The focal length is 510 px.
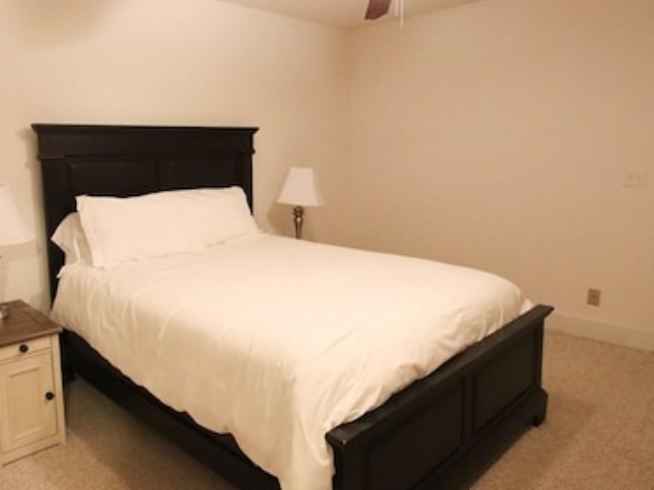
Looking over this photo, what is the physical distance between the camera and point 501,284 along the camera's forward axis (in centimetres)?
242

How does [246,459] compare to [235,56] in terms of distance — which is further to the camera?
[235,56]

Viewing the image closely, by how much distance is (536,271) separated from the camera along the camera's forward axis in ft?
12.6

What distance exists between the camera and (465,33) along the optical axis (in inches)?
152

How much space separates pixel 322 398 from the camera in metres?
1.50

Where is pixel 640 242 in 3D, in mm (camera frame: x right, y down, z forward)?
(1936, -26, 3409)

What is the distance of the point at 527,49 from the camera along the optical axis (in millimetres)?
3635

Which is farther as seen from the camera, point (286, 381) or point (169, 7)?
point (169, 7)

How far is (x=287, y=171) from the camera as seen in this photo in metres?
4.18

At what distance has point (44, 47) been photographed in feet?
8.62

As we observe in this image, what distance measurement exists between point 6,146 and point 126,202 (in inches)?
26.5

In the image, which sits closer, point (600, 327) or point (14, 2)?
point (14, 2)

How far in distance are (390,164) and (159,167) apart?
206cm

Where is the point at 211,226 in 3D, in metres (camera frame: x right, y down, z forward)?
(-0.72, -0.11, 3.09)

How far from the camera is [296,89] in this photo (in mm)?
4138

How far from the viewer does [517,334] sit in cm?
230

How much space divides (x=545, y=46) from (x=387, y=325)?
2.70 m

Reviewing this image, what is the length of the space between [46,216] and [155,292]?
1056 millimetres

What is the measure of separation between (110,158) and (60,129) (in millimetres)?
339

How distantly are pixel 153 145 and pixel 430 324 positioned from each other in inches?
82.9

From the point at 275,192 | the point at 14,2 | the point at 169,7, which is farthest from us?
the point at 275,192

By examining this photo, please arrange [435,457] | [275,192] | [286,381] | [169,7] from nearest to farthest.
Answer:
1. [286,381]
2. [435,457]
3. [169,7]
4. [275,192]

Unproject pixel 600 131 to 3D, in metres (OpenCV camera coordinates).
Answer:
(1.74, -0.74, 3.45)
